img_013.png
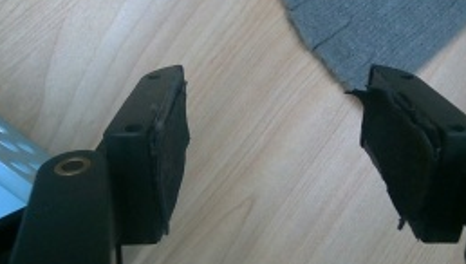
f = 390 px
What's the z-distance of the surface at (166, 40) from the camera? 0.206 metres.
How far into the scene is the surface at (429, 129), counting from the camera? Roughly 0.079 metres.
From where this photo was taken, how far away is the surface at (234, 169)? I'd estimate 0.204 metres.
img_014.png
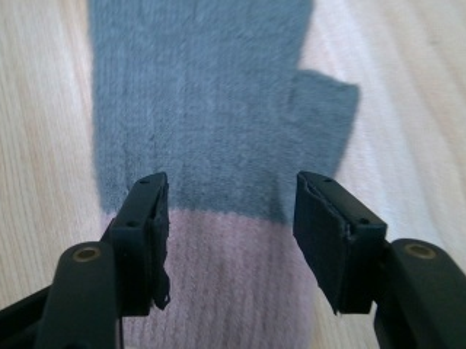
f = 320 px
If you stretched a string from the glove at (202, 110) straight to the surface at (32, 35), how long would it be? That's roughly 0.085 metres.
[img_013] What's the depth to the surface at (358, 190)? Around 0.206 metres.
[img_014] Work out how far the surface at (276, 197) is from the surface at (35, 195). Around 0.102 metres.
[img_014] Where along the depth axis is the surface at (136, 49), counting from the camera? It's 0.130 metres away.
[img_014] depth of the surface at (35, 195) It's roughly 0.129 metres from the lens.
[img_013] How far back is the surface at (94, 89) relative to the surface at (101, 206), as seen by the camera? 0.136 metres behind.
